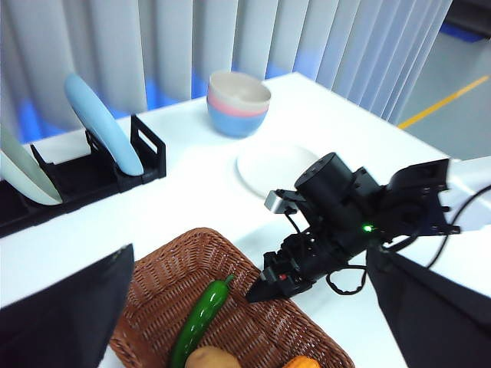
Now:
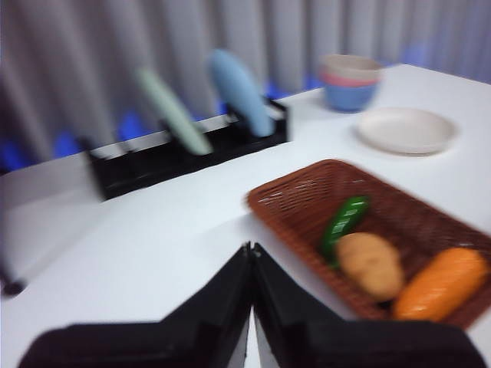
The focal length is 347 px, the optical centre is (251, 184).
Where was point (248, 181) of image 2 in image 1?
[110, 237]
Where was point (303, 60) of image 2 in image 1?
[190, 66]
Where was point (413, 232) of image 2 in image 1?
[270, 321]
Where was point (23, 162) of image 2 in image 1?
out of view
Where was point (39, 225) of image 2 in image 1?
out of view
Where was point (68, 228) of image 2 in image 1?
out of view
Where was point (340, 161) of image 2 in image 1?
[211, 230]
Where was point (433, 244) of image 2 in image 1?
[286, 336]
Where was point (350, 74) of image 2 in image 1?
[236, 103]
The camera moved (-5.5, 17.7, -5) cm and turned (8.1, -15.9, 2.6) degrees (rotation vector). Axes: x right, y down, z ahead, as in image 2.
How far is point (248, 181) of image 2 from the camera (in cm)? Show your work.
Same point in image 1: (110, 237)
Lens distortion: small
Without the rotation = (110, 237) rotated by (-8.1, 15.9, -2.6) degrees = (214, 287)
Parallax in y = 287 - 181 = 106 px
Pixels from centre = 287 - 184 = 103 px
Depth = (focal length * move down - pixels from centre * move ahead) / parallax = (347 * 17.7 - 103 * (-5)) / 106 = (6141.9 - (-515)) / 106 = 6656.9 / 106 = 62.8 cm
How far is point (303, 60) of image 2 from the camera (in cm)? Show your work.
Same point in image 1: (190, 66)
Lens distortion: small
Without the rotation = (190, 66) rotated by (-8.1, 15.9, -2.6) degrees = (284, 120)
Parallax in y = 120 - 60 = 60 px
Pixels from centre = 120 - 184 = -64 px
Depth = (focal length * move down - pixels from centre * move ahead) / parallax = (347 * 17.7 - (-64) * (-5)) / 60 = (6141.9 - 320) / 60 = 5821.9 / 60 = 97.0 cm
